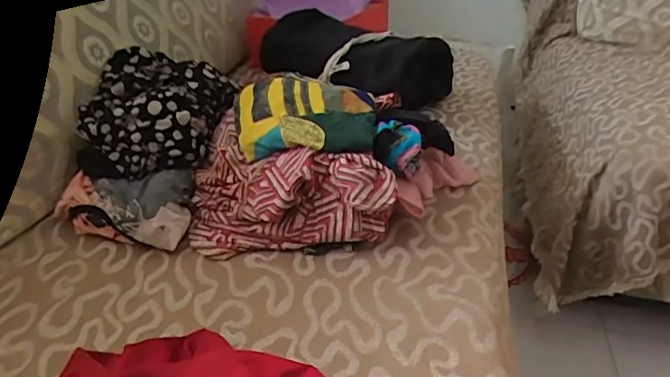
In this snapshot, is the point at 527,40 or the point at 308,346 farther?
the point at 527,40

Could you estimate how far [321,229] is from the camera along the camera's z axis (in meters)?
0.53

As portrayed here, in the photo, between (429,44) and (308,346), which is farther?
(429,44)

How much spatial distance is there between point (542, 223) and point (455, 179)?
1.303ft

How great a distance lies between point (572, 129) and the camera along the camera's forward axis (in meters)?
0.91

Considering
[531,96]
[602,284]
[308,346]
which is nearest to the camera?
[308,346]

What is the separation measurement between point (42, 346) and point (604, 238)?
81.3 centimetres

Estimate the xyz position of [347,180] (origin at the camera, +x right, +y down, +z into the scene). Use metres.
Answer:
(0.012, -0.008, 0.515)

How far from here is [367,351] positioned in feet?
1.49

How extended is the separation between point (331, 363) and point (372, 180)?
0.18m

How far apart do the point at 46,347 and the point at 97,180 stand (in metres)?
0.21

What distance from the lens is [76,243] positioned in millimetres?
575

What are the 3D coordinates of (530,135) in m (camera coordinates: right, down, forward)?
(0.433, -0.117, 1.118)

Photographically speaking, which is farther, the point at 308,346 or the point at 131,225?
the point at 131,225

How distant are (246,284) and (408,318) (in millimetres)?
168

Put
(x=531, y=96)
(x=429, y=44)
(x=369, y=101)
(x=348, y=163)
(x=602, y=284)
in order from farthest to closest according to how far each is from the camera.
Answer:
1. (x=531, y=96)
2. (x=602, y=284)
3. (x=429, y=44)
4. (x=369, y=101)
5. (x=348, y=163)

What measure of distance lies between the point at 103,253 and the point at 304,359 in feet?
0.88

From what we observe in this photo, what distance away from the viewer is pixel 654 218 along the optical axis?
0.77 metres

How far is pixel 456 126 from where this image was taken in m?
0.76

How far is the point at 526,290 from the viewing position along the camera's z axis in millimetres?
1004

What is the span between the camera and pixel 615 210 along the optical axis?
805 mm

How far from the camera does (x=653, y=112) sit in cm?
80.7

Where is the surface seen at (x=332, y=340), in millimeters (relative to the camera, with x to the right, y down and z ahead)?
(-2, 140, 463)
